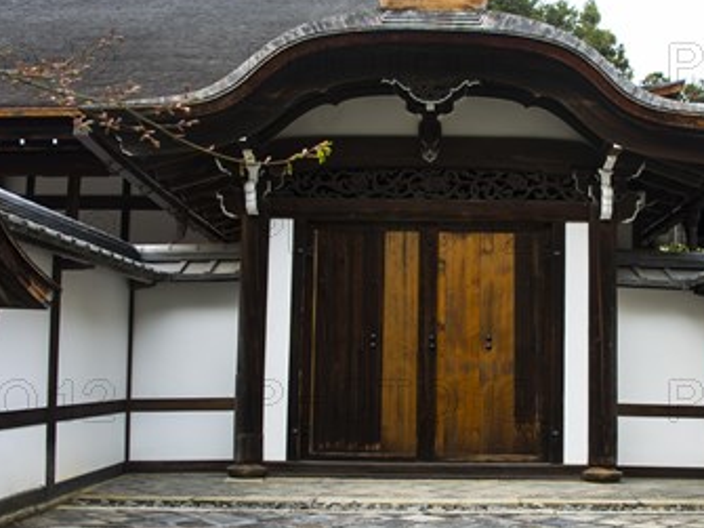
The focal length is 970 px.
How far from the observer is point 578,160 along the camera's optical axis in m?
8.40

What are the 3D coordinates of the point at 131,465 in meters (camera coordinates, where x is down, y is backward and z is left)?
(1.89, -9.32, 2.05)

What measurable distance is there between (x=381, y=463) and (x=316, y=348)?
1.17m

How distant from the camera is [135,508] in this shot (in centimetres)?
716

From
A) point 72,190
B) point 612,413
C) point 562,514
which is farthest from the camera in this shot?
point 72,190

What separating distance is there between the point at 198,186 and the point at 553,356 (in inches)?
139

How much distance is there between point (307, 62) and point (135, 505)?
366 centimetres

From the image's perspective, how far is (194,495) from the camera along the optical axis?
24.9 ft

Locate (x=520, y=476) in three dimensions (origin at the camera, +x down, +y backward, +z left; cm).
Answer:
(185, -831, -146)

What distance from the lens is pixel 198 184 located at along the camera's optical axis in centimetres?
889

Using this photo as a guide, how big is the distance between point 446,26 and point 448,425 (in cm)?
341

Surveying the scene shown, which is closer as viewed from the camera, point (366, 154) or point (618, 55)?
point (366, 154)

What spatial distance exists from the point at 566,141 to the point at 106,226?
512 centimetres

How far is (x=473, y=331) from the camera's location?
8.55m

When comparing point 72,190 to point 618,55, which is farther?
point 618,55

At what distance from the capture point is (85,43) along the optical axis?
1395 cm

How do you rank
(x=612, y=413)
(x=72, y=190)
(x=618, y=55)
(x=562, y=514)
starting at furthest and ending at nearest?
(x=618, y=55) > (x=72, y=190) > (x=612, y=413) > (x=562, y=514)

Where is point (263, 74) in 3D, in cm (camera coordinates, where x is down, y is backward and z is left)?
(-149, -780, 68)

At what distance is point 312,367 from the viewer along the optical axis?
8.69 m

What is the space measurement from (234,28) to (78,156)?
15.6 ft

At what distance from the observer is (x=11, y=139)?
32.5 ft

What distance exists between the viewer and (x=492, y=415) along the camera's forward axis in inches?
334
